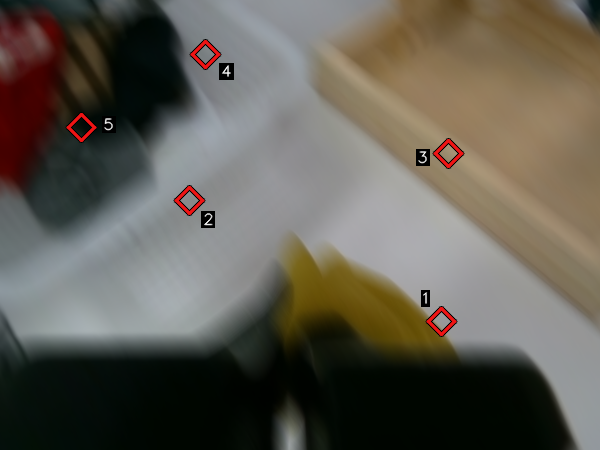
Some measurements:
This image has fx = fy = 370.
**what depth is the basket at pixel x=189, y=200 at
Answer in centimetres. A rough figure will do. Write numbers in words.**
Thirty centimetres

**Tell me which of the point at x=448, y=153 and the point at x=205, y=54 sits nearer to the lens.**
The point at x=448, y=153

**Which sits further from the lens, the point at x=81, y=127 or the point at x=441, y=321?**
The point at x=81, y=127

